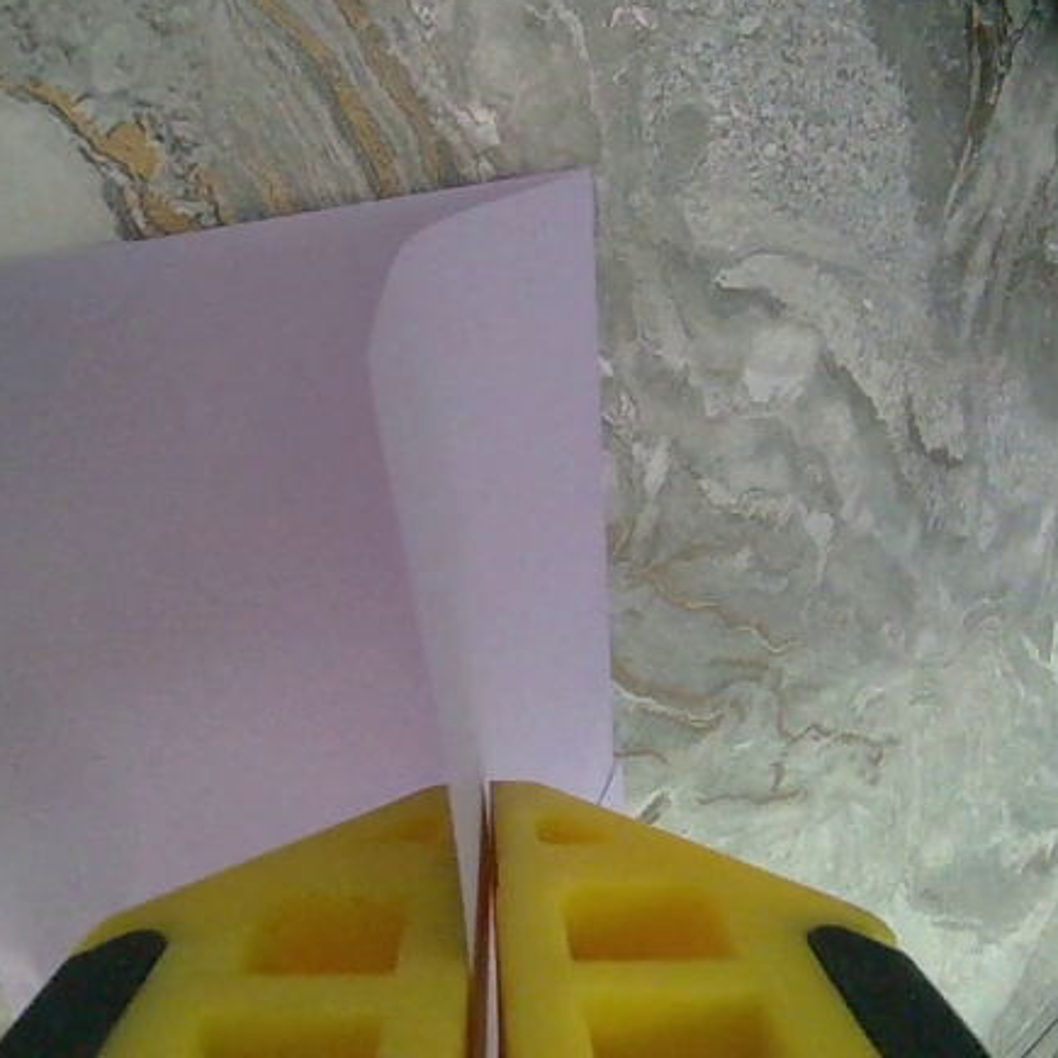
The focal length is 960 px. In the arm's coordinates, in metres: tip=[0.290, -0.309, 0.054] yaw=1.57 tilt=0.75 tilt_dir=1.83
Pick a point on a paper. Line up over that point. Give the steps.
Paper: at (217, 521)
Where the gripper would land: (292, 702)
Gap right in the image ≈ -0.008 m
Gap up in the image ≈ 0.025 m
Image right, in the arm's axes = (cos(yaw), sin(yaw)) = (cos(1.57), sin(1.57)) = (0.001, 1.000)
Image up, in the arm's axes = (-sin(yaw), cos(yaw)) = (-1.000, 0.001)
Move = gap right · image right + gap up · image up = -0.008 · (0.001, 1.000) + 0.025 · (-1.000, 0.001) = (-0.025, -0.008) m
Target = tip + move = (0.290, -0.309) + (-0.025, -0.008) = (0.265, -0.317) m
Length of the move = √((-0.025)² + (-0.008)²) = 0.026 m
Lined up already (within 0.02 m)? 0.026 ≥ 0.02, so no
